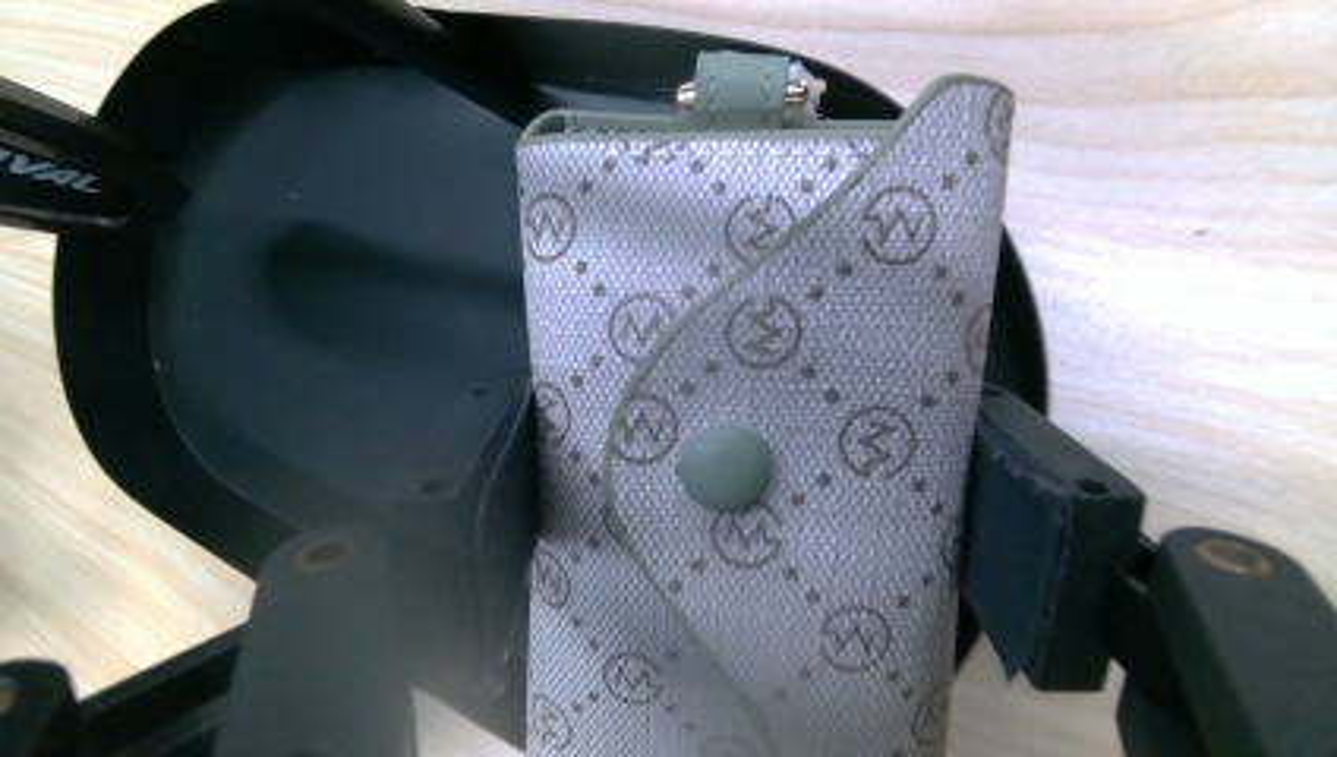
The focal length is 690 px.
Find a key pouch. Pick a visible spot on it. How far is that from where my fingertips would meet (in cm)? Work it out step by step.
Where the fingertips would meet: at (721, 418), depth ≈ 11.2 cm
Key pouch: at (758, 427), depth ≈ 7.5 cm
Ahead = object depth − fingertip depth = 7.5 − 11.2 = -3.7 cm
Right of the fingertips ≈ 0.1 cm
Down from the fingertips ≈ -0.1 cm
Distance = √(ahead² + right² + down²) = √((-3.7)² + 0.1² + (-0.1)²) = 3.7 cm
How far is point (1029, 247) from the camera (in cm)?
13.9
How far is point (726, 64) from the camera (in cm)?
7.8
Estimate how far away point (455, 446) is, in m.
0.076
